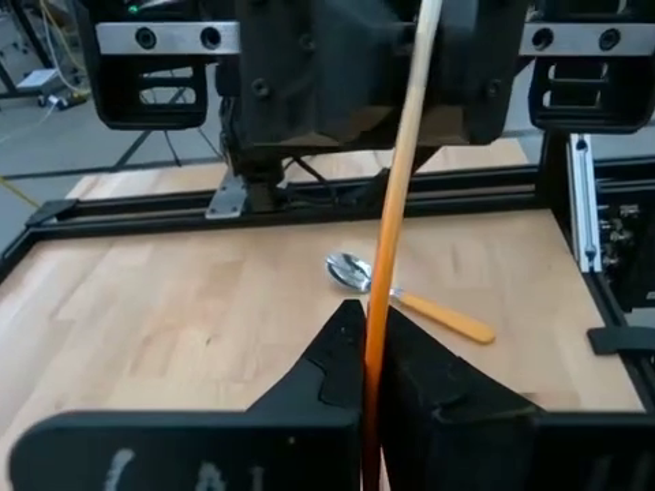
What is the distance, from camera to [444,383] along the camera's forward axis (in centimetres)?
6.5

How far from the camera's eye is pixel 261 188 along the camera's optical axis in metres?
0.59

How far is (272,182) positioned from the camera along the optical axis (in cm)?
59.2

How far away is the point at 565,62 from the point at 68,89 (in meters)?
5.02

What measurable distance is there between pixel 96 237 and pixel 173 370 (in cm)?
31.0

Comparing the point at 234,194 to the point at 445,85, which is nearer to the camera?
the point at 445,85

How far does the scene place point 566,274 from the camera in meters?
0.46

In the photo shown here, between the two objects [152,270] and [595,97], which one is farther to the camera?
[152,270]

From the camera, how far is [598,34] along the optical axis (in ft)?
0.45

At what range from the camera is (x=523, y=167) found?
1.896 feet

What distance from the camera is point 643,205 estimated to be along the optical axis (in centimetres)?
52.0

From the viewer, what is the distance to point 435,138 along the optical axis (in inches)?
5.45

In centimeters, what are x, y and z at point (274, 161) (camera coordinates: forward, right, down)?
(56.9, -6.8, -10.8)

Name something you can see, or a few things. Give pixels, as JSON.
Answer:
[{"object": "fork", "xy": [392, 205]}]

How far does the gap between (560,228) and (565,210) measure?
2.1 centimetres

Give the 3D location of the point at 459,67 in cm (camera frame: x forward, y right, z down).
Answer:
(11.9, 3.5, -4.8)

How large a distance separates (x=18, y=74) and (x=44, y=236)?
5.07 meters

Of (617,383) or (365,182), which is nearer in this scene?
(617,383)
